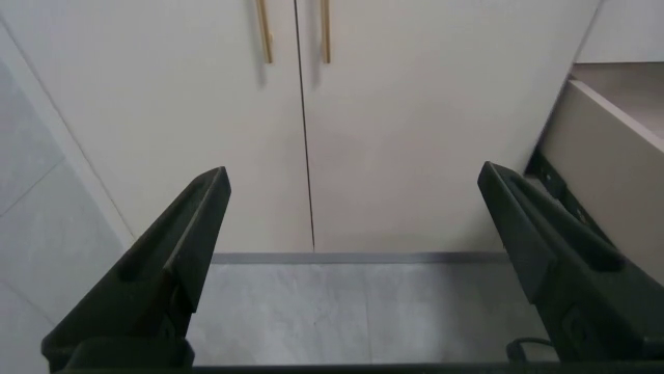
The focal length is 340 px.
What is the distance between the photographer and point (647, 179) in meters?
0.408

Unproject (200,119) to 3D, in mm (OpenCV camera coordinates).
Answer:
(-221, -118, 559)

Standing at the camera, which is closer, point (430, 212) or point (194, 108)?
point (194, 108)

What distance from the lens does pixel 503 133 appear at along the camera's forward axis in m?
0.586

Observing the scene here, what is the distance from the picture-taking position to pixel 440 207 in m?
0.708

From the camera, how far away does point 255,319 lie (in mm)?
806

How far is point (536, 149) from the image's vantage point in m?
0.634

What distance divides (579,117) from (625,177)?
125 mm

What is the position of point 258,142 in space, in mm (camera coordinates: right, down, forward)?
(-130, -85, 592)

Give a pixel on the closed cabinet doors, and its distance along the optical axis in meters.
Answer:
[416,104], 0.548 meters

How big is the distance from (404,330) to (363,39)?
2.091ft

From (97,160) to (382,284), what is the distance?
689 millimetres

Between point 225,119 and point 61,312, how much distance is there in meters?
0.453

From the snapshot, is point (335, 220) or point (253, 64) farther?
point (335, 220)

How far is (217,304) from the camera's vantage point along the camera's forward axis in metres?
0.831

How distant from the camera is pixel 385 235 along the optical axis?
0.767 meters

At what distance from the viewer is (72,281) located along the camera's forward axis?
23.95 inches

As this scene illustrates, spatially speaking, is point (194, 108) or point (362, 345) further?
point (362, 345)
